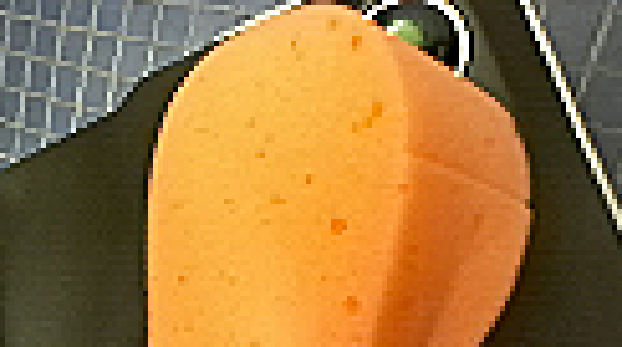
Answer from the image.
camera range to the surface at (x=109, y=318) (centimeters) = 29.5
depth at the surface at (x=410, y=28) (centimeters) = 19.7
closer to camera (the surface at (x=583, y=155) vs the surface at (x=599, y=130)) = surface at (x=583, y=155)
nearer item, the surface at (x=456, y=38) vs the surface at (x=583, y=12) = surface at (x=456, y=38)
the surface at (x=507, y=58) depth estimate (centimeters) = 20.3
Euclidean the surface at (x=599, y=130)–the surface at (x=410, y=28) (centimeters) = 33.2
